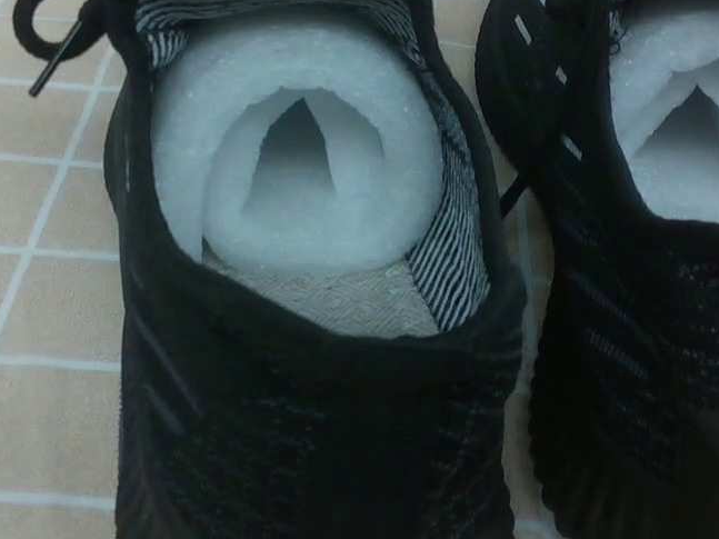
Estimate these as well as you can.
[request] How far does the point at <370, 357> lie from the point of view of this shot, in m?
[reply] 0.146m.
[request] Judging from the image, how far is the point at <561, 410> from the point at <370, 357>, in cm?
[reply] Just about 9.8cm.
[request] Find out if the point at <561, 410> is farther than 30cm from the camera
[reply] no
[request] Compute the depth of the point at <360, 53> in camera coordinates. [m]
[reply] Approximately 0.219m.
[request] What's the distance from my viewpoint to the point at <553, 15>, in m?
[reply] Looks like 0.288m.
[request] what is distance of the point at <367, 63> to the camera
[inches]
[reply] Maybe 8.6in.
